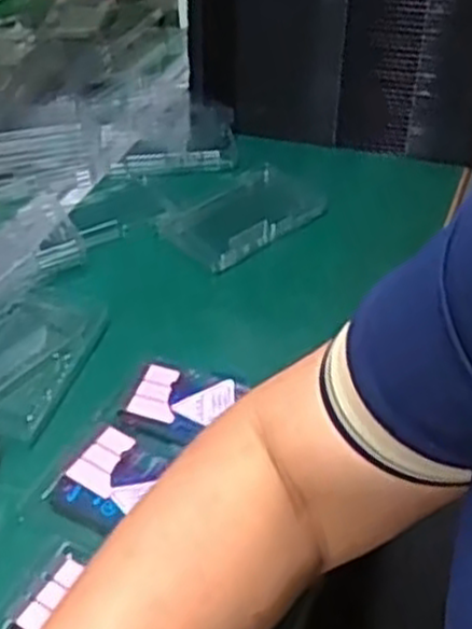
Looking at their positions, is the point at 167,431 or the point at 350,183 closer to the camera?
the point at 167,431

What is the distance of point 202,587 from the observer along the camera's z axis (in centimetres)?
34.1

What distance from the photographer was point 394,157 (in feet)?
2.586

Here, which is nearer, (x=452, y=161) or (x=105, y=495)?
(x=105, y=495)

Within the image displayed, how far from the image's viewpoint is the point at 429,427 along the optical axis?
337 millimetres

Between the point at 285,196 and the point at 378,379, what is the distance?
1.348 ft

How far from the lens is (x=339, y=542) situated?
15.40 inches

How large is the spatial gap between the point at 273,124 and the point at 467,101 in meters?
0.184

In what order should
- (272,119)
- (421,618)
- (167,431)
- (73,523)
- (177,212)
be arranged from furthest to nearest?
(272,119), (177,212), (421,618), (167,431), (73,523)

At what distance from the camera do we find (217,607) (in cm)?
34.4

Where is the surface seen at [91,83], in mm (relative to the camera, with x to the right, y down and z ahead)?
(-143, -228, 835)

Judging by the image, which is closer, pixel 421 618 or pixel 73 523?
pixel 73 523

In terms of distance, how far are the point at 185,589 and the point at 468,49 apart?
0.541m

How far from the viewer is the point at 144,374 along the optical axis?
560 mm

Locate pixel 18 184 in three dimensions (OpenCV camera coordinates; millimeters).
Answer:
(-186, -111, 721)

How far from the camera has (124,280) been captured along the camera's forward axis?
0.648 metres

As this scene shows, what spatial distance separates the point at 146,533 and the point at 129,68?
635mm

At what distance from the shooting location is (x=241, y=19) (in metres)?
0.759

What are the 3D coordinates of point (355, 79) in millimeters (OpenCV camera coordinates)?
(103, -205, 752)

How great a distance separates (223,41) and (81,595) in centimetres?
56.0

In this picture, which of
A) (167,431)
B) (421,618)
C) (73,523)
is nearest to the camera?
(73,523)

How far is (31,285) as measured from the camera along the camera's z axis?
62.5 centimetres

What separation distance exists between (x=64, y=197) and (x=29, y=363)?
0.709 feet
